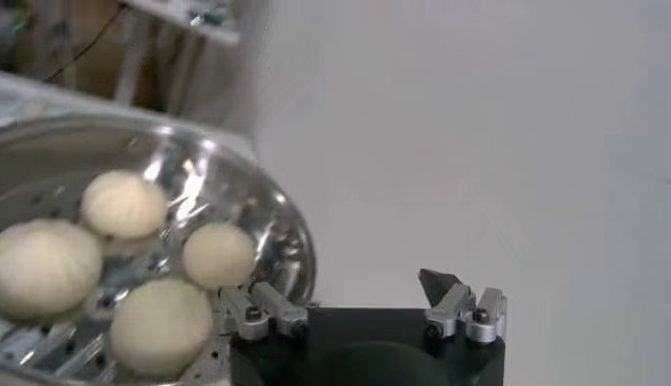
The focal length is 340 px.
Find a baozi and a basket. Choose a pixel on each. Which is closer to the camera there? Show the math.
Baozi: at (124, 202), depth ≈ 33.3 cm
Basket: at (284, 236), depth ≈ 39.3 cm
Compare the depths: 33.3 < 39.3
Answer: baozi
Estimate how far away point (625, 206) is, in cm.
29.2
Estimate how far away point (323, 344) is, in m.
0.14
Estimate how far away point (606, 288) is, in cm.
29.4
